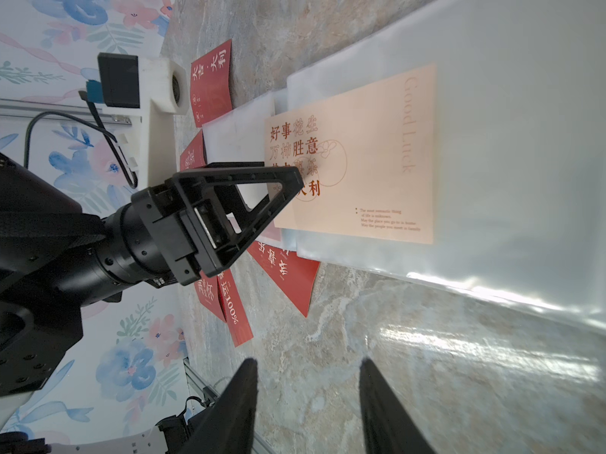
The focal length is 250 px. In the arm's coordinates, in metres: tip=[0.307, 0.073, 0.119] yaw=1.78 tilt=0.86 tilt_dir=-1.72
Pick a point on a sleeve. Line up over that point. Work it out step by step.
Sleeve: pixel (358, 156)
Where the gripper would land: (438, 285)
Error right in the picture ≈ -0.053 m
Error up in the picture ≈ 0.080 m
Picture right, in the arm's axes = (cos(yaw), sin(yaw)) = (cos(1.78), sin(1.78)) = (-0.208, 0.978)
Picture up, in the arm's axes = (-sin(yaw), cos(yaw)) = (-0.978, -0.208)
Move = error right × picture right + error up × picture up = -0.053 × (-0.208, 0.978) + 0.080 × (-0.978, -0.208) = (-0.067, -0.068) m
New position = tip + move = (0.307, 0.073) + (-0.067, -0.068) = (0.240, 0.005) m
Length of the move = √((-0.067)² + (-0.068)²) = 0.095 m
Lined up to begin with (within 0.02 m)? 0.095 ≥ 0.02, so no
